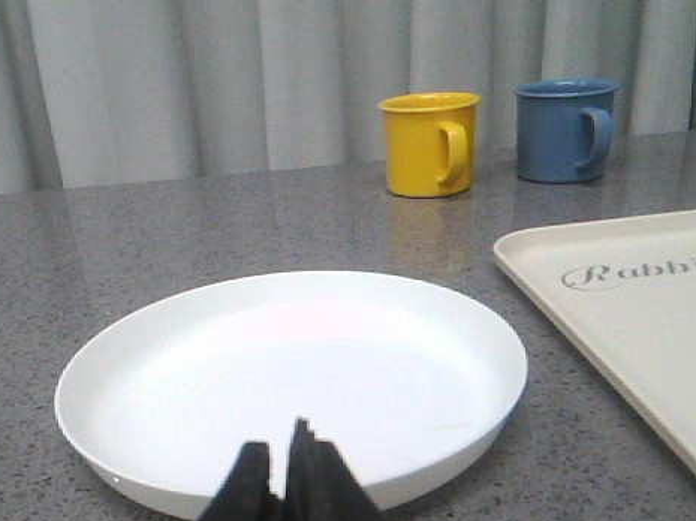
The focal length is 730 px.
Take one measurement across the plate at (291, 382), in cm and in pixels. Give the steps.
Actual span ≈ 17.1 cm
Opposite edges: (54, 406), (526, 380)
Span in pixels = √((526 − 54)² + (406 − 380)²) = 473 px
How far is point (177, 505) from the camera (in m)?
0.227
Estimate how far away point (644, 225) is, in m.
0.430
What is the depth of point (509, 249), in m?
0.424
